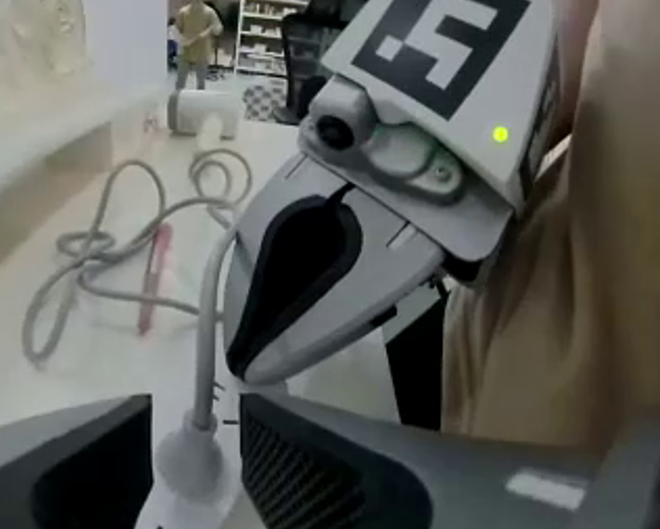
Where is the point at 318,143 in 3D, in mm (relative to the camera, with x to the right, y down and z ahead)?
(-3, -53, 138)

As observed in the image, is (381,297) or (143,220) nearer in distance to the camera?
(381,297)

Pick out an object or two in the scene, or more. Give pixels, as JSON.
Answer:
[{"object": "grey plug", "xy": [191, 461]}]

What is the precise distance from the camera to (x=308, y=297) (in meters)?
0.133

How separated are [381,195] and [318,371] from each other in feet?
0.428

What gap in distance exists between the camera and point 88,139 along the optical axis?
269 millimetres

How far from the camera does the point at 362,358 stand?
238 millimetres

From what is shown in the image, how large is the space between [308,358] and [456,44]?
135mm

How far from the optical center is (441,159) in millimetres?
124

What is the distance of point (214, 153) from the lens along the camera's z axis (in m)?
0.390

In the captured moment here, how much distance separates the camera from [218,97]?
18.34 inches

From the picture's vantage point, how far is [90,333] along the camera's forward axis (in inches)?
6.31

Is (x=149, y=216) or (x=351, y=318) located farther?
(x=149, y=216)

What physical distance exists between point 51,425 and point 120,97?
0.361 meters

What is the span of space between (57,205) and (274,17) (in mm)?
5030

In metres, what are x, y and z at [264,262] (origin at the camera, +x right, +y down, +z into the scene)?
(-0.028, -0.001, 0.138)

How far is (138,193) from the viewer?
0.295 m

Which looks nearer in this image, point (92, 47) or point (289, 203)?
point (289, 203)
